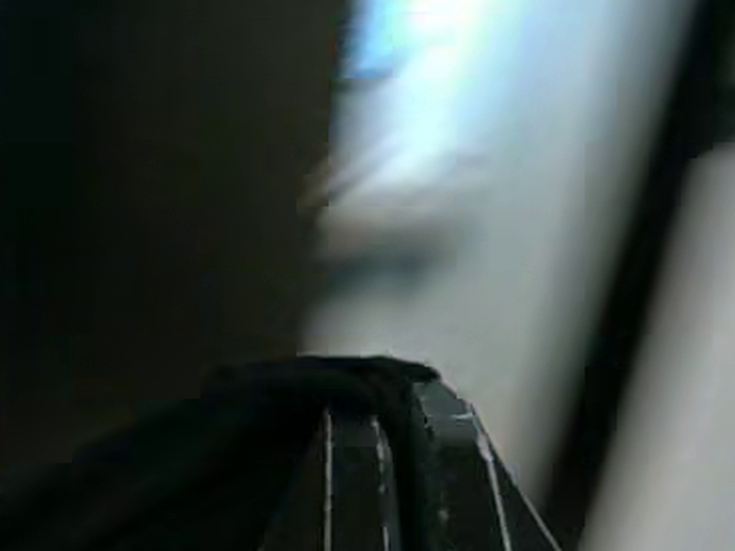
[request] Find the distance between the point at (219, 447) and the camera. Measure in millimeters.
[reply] About 101 mm from the camera.
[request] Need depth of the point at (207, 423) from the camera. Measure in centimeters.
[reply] About 10.4 cm from the camera.
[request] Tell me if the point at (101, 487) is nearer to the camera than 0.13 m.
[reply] Yep.
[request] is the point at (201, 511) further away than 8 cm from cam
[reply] Yep.
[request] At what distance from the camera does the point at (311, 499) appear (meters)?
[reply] Around 0.076 m.
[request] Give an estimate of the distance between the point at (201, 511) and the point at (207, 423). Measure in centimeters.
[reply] Around 1.1 cm.
